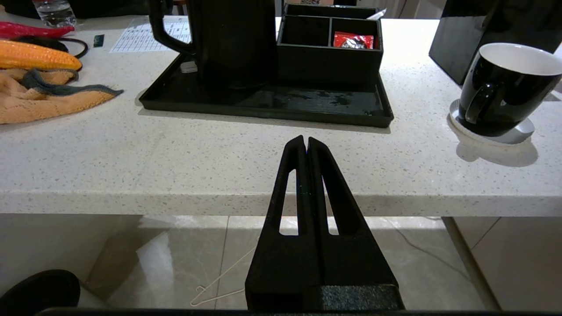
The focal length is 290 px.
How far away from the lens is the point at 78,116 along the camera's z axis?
16.09 inches

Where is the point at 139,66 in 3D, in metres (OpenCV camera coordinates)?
(-0.267, -0.179, 0.525)

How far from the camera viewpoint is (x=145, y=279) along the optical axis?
3.647 ft

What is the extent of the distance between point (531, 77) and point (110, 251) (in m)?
1.403

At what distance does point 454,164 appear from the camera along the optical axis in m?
0.344

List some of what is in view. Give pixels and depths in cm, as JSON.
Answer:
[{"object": "black kettle", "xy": [232, 39], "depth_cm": 41.0}, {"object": "dark cup", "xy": [505, 87], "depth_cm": 32.6}]

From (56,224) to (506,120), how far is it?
1.199m

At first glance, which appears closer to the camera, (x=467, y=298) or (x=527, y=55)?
(x=527, y=55)

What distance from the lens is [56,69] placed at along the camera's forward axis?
0.487 meters

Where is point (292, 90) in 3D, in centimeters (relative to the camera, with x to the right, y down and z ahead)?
(1.6, -11.8, 46.2)

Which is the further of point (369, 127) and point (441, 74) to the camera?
point (441, 74)

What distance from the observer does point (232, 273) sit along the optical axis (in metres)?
1.130

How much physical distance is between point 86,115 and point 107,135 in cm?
6.9

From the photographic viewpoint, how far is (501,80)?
1.066ft

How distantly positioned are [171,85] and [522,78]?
1.555 feet

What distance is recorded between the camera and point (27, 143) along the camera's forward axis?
36.2cm

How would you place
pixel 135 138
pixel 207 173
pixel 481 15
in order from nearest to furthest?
pixel 207 173 < pixel 135 138 < pixel 481 15

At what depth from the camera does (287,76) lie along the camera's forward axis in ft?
1.546
